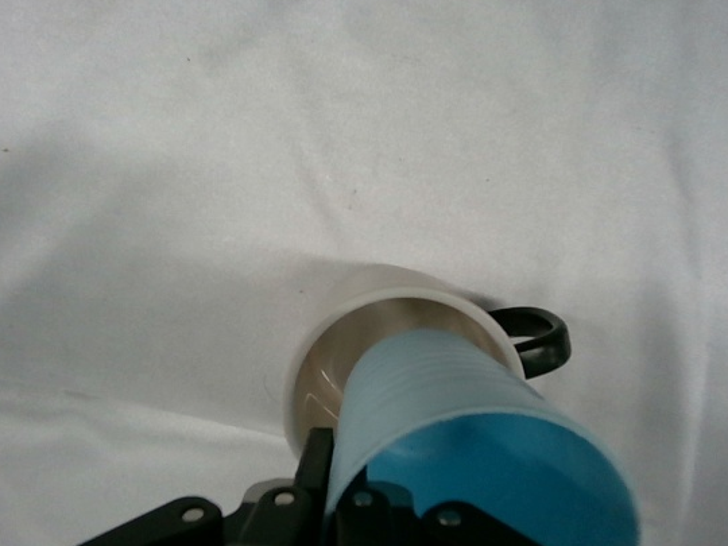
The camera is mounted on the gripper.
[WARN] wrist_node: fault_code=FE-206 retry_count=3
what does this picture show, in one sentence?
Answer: A black gripper holds a light blue cup at the opening of a white mug with a black handle, over a pale cloth.
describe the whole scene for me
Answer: A black gripper at the bottom edge is holding a blue cup by its rim, with the cup's far end at the mouth of a white mug with a black handle. Both are over a wrinkled whitish cloth, and the rest of the cloth is mostly empty.
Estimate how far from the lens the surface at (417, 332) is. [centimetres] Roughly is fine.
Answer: 21 centimetres
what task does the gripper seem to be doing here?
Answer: It seems to be putting a blue cup into a white mug, or lifting it out.
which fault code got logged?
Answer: FE-206
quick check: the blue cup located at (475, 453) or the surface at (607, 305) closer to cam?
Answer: the blue cup located at (475, 453)
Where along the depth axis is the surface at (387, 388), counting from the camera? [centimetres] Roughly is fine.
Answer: 15 centimetres
